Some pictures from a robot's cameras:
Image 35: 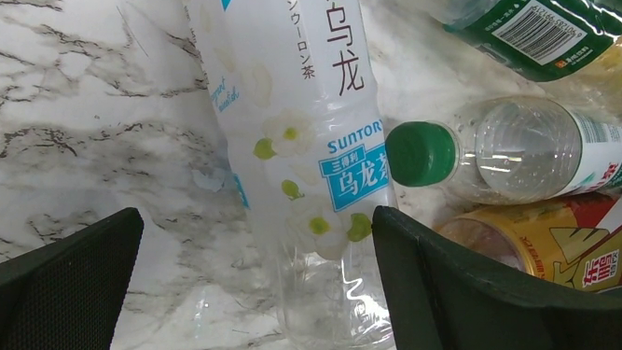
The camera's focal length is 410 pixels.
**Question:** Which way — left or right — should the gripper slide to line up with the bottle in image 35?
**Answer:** right

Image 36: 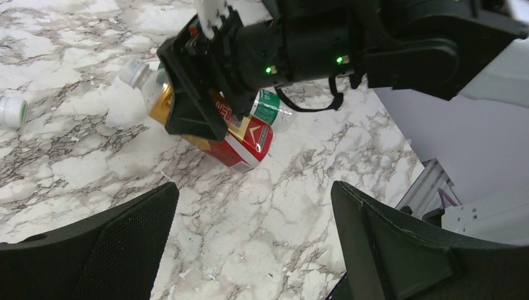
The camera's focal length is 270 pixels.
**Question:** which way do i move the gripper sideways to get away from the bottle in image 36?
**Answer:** right

